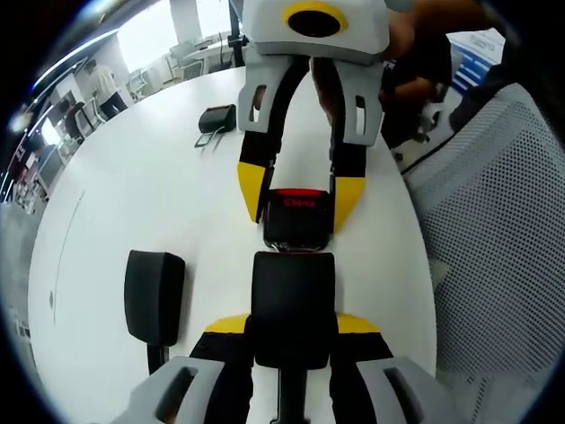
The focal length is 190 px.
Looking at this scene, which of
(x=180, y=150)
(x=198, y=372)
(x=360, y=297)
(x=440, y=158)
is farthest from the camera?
(x=180, y=150)

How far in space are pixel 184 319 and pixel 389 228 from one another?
0.185 meters

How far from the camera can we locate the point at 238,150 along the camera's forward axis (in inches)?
7.95

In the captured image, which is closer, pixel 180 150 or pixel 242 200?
pixel 242 200

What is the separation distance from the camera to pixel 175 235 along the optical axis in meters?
0.153

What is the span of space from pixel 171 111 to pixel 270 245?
0.339 m

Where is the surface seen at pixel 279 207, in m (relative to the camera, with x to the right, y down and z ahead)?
(-0.002, -0.004, 0.139)

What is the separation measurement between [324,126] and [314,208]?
13.9 centimetres

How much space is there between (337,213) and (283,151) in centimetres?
9.9

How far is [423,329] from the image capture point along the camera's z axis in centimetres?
9.8

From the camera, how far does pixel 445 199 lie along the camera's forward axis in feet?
0.433

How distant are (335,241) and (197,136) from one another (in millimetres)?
218

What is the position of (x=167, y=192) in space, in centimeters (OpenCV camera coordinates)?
(-12.5, -2.2, 17.9)

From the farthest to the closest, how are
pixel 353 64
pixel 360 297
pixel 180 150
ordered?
pixel 180 150 → pixel 360 297 → pixel 353 64

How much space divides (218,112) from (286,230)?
19.0cm

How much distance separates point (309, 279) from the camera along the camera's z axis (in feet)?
0.330

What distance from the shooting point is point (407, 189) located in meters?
0.177

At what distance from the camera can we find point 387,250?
13.6 centimetres

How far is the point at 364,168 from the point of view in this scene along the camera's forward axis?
0.394 ft

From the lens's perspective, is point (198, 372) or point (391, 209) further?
point (391, 209)

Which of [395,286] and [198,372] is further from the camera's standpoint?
[395,286]

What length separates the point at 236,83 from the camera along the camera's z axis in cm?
31.8

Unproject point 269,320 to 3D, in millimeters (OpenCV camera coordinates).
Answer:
(-7, 59, 92)
